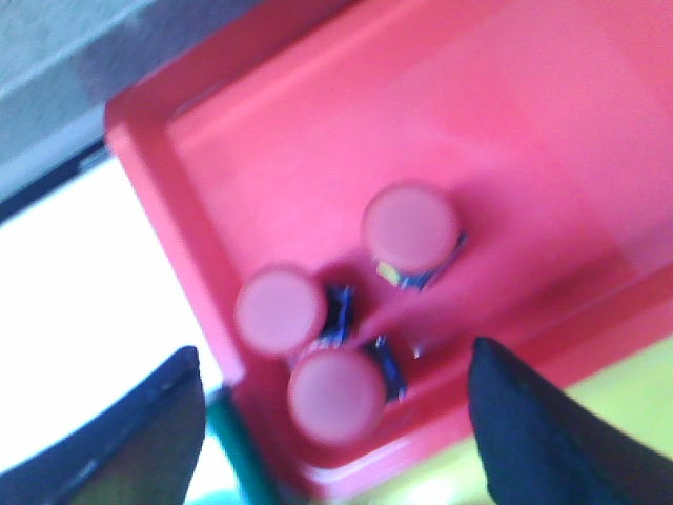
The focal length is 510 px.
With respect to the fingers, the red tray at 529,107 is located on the right.
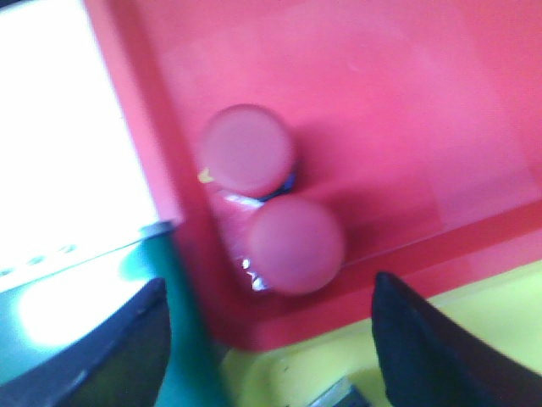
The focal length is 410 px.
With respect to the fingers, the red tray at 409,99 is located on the right.
